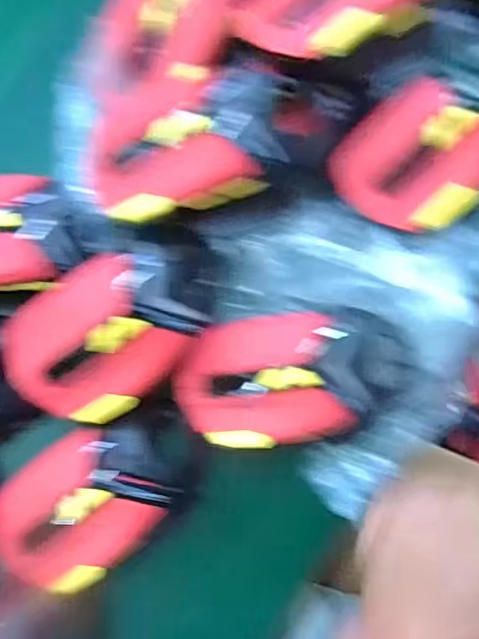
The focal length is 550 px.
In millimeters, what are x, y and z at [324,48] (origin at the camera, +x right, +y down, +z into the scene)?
(37, -123, 282)

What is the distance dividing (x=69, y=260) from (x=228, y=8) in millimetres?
154

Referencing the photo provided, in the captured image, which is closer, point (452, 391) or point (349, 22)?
point (349, 22)

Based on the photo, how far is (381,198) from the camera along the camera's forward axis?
30.4 cm

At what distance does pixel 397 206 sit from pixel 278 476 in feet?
0.50

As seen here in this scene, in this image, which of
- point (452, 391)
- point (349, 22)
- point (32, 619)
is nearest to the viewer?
point (32, 619)

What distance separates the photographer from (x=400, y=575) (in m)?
0.20

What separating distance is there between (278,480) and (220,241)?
13.0cm

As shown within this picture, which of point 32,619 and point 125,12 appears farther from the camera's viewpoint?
point 125,12

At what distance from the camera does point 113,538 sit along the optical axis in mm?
251

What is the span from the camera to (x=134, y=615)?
279mm

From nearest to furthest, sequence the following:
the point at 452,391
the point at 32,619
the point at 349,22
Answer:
the point at 32,619 < the point at 349,22 < the point at 452,391

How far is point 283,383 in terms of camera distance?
270 millimetres

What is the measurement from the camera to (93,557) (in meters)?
0.25

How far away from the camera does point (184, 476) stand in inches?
11.41

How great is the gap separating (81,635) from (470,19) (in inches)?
15.91

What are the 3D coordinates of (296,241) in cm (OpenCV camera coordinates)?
(2.8, -3.9, 30.3)

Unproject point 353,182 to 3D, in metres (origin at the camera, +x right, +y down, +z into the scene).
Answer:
(0.056, -0.068, 0.304)

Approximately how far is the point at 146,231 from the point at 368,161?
0.389 feet

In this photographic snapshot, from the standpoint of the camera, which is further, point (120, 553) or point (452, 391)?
point (452, 391)

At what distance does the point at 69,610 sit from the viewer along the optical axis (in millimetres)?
261

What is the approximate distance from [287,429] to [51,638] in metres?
0.16

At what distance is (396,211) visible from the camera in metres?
0.30
